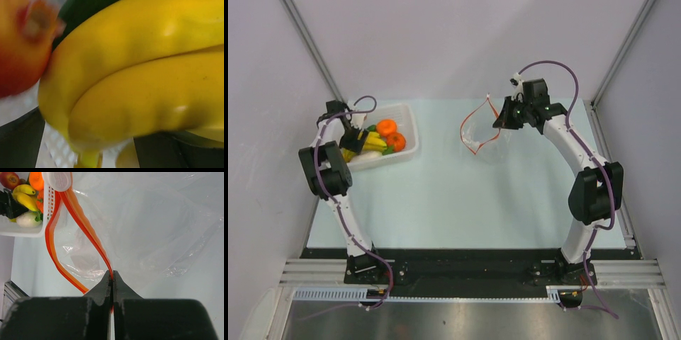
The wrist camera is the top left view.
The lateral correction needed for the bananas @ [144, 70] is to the right.
